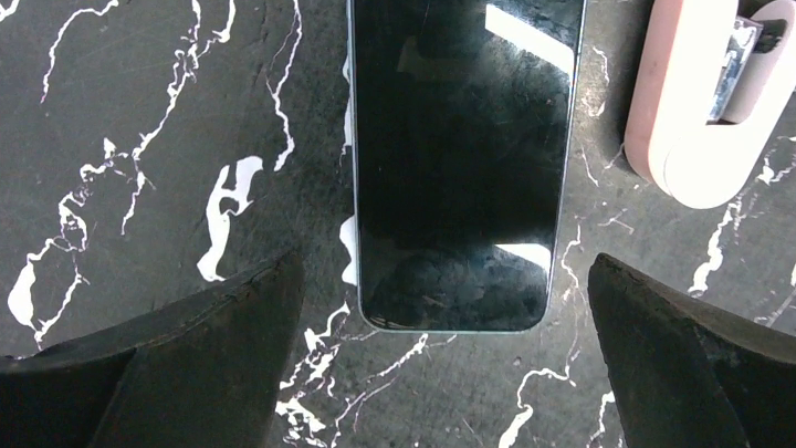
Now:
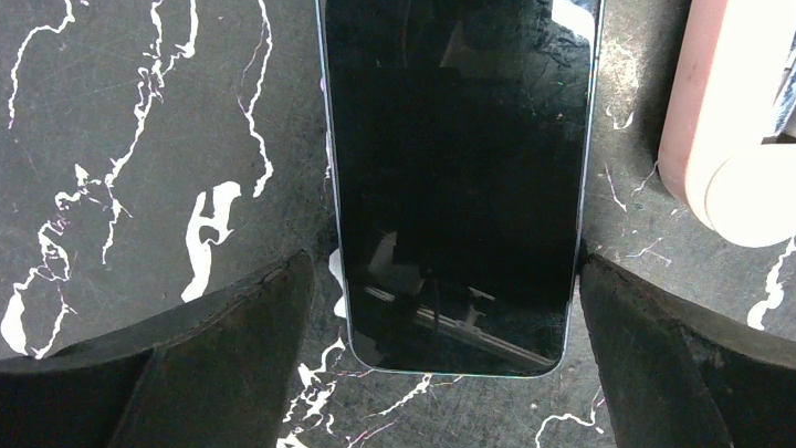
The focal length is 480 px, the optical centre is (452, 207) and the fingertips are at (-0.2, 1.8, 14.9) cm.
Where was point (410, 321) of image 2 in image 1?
[414, 283]
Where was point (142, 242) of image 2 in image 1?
[162, 213]
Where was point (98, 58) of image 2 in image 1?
[138, 39]
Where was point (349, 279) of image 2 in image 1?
[361, 245]
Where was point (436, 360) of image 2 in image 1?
[436, 319]
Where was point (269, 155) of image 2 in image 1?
[291, 132]
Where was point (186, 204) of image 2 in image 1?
[209, 176]
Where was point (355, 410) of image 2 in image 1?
[355, 373]
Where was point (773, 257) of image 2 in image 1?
[713, 225]
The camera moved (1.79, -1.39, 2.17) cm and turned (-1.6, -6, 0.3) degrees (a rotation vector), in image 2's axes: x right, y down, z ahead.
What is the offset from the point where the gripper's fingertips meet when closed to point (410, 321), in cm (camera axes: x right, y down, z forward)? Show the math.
Same point in image 1: (414, 283)
Lens distortion: small
With the camera's turn undone = (414, 283) rotated by (1.6, 6, -0.3) degrees = (465, 269)
Parallax in x = 465 - 410 = 55 px
Pixels from centre = 465 - 452 = 13 px
Depth = (focal length · move right - pixels from centre · move ahead) / parallax = (480 · 1.79 - 13 · 2.17) / 55 = (859.2 - 28.21) / 55 = 830.99 / 55 = 15.1 cm
Right of the camera = (x - centre x) · depth / focal length = (410 - 452) · 15.1 / 480 = -1.3 cm
Down from the camera = (y - centre y) · depth / focal length = (321 - 207) · 15.1 / 480 = 3.6 cm
From the fingertips = (right, down, depth) - fingertips = (-1.3, 3.6, 15.1) - (-0.2, 1.8, 14.9) = (-1.1, 1.8, 0.2) cm
Is that point where the fingertips would close? maybe
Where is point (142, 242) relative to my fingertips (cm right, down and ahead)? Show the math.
Same point in image 1: (162, 213)
Lens distortion: small
With the camera's turn undone = (162, 213) rotated by (1.6, 6, -0.3) degrees = (227, 201)
Parallax in x = 227 - 142 = 85 px
Pixels from centre = 227 - 452 = -225 px
Depth = (focal length · move right - pixels from centre · move ahead) / parallax = (480 · 1.79 - (-225) · 2.17) / 85 = (859.2 - (-488.25)) / 85 = 1347.45 / 85 = 15.9 cm
Right of the camera = (x - centre x) · depth / focal length = (142 - 452) · 15.9 / 480 = -10.3 cm
Down from the camera = (y - centre y) · depth / focal length = (242 - 207) · 15.9 / 480 = 1.2 cm
From the fingertips = (right, down, depth) - fingertips = (-10.3, 1.2, 15.9) - (-0.2, 1.8, 14.9) = (-10.1, -0.6, 1.0) cm
Is that point where the fingertips would close? no
